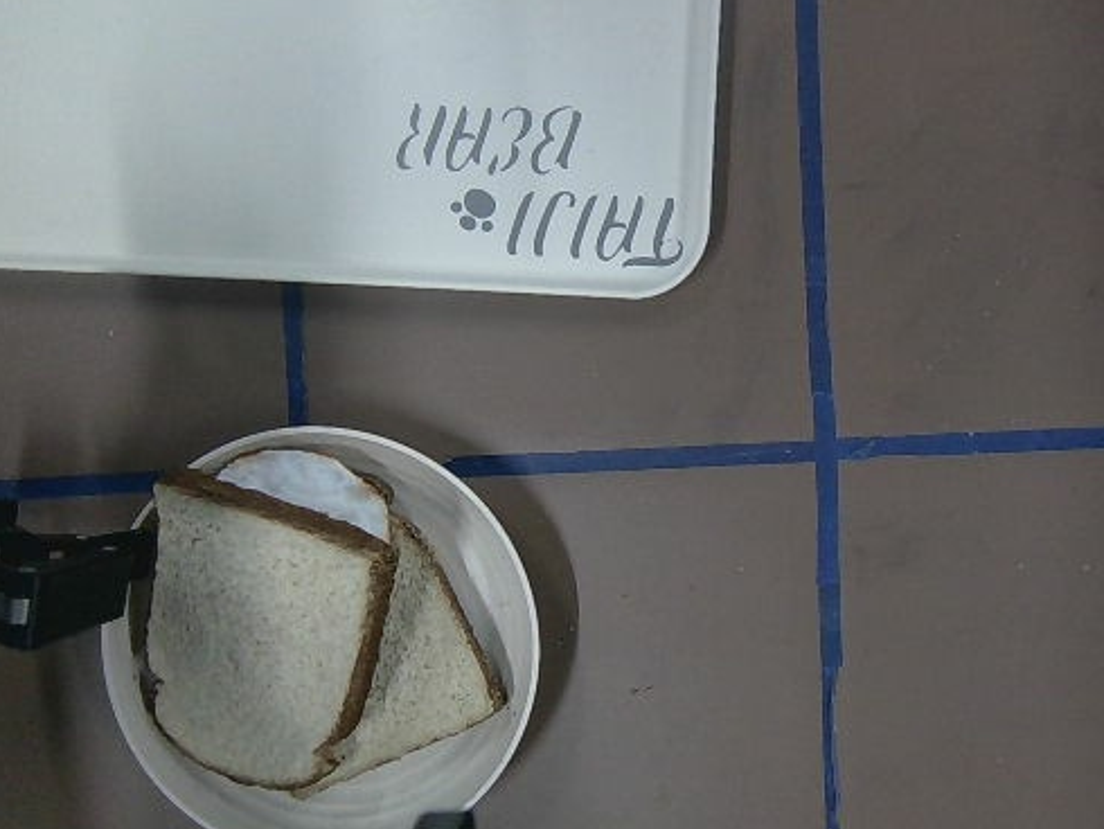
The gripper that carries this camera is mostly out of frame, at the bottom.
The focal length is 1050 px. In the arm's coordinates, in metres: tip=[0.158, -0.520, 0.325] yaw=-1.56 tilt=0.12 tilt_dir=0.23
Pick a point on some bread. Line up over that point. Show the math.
Bread: at (269, 591)
Going straight down, the gripper lands at: (760, 581)
Error right in the picture ≈ -0.214 m
Error up in the picture ≈ 0.004 m
Picture right, in the arm's axes = (cos(yaw), sin(yaw)) = (cos(-1.56), sin(-1.56)) = (0.011, -1.000)
Picture up, in the arm's axes = (-sin(yaw), cos(yaw)) = (1.000, 0.011)
Move = error right × picture right + error up × picture up = -0.214 × (0.011, -1.000) + 0.004 × (1.000, 0.011) = (0.002, 0.214) m
Goal = tip + move = (0.158, -0.520) + (0.002, 0.214) = (0.160, -0.306) m
Distance to move = √(0.002² + 0.214²) = 0.214 m
Lined up before moving (within 0.02 m)? 0.214 ≥ 0.02, so no
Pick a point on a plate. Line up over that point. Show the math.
Plate: at (359, 821)
Going straight down, the gripper lands at: (760, 581)
Error right in the picture ≈ -0.189 m
Error up in the picture ≈ -0.108 m
Picture right, in the arm's axes = (cos(yaw), sin(yaw)) = (cos(-1.56), sin(-1.56)) = (0.011, -1.000)
Picture up, in the arm's axes = (-sin(yaw), cos(yaw)) = (1.000, 0.011)
Move = error right × picture right + error up × picture up = -0.189 × (0.011, -1.000) + (-0.108) × (1.000, 0.011) = (-0.110, 0.188) m
Goal = tip + move = (0.158, -0.520) + (-0.110, 0.188) = (0.048, -0.332) m
Distance to move = √((-0.110)² + 0.188²) = 0.218 m
Lined up before moving (within 0.02 m)? 0.218 ≥ 0.02, so no
